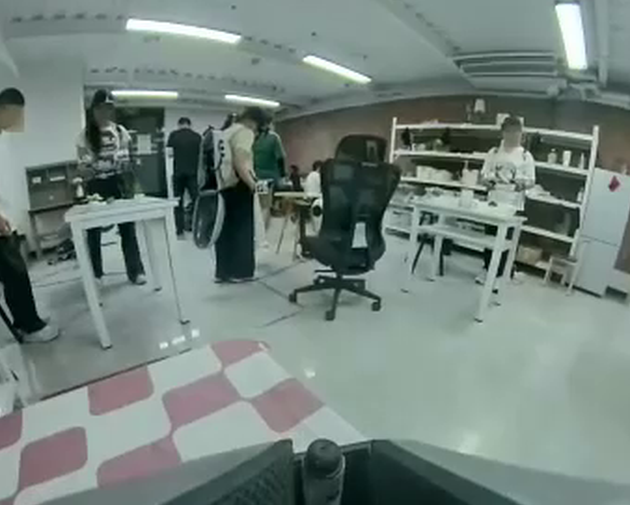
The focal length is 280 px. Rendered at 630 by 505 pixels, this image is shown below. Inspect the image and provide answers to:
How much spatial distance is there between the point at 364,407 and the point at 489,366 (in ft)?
2.693

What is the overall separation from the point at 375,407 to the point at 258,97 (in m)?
6.000

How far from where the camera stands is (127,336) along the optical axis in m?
1.487

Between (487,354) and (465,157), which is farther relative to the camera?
(465,157)

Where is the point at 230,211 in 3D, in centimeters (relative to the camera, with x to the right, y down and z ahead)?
(-66.2, -33.1, 219.9)

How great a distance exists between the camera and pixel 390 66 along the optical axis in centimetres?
416.8

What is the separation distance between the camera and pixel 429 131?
4.221 m

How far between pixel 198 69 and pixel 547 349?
240.10 inches

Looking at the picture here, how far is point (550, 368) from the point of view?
50.70 inches

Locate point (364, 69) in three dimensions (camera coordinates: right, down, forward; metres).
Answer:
(0.795, -3.145, 4.497)

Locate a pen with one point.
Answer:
[323, 472]

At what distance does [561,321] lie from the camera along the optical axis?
1.875 m

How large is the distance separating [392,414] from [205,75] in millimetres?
5987

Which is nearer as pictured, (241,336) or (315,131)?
(241,336)

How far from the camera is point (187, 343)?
1460 millimetres

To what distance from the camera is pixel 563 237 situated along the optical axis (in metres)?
2.808

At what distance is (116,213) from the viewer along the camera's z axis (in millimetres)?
1328

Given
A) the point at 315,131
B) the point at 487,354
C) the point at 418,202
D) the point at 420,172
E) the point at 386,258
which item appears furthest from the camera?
the point at 315,131
